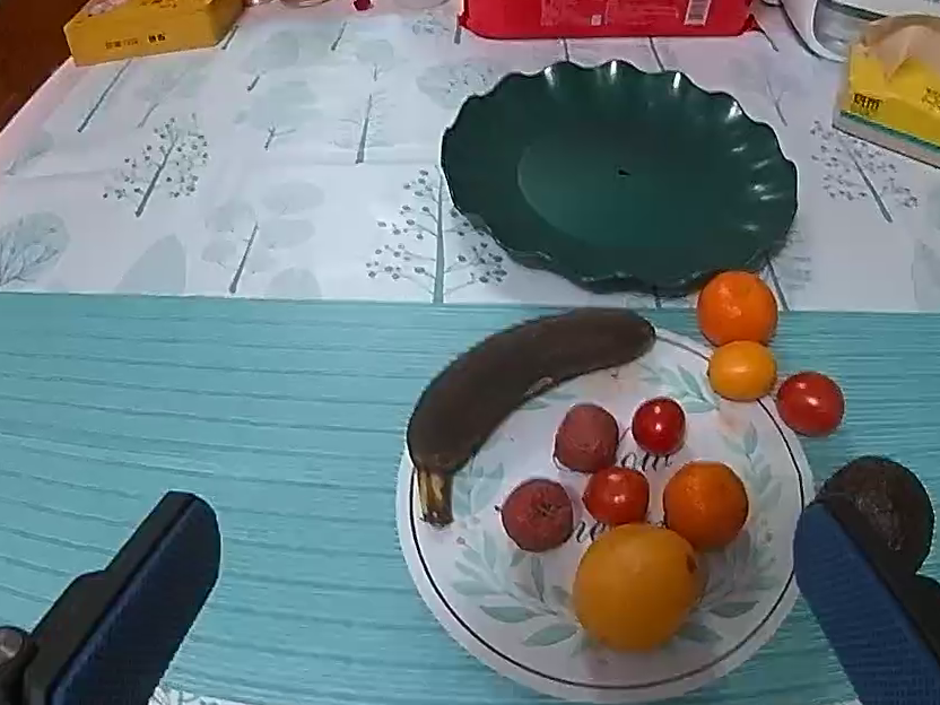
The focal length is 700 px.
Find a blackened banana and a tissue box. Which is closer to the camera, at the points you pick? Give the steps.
Blackened banana: at (531, 357), depth ≈ 33.8 cm
Tissue box: at (160, 16), depth ≈ 59.4 cm
Compare the depths: 33.8 < 59.4
Closer to the camera: blackened banana
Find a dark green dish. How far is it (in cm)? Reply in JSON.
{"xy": [618, 173], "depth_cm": 46.9}
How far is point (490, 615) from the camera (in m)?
0.280
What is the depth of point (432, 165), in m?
0.483
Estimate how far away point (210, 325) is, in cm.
38.5
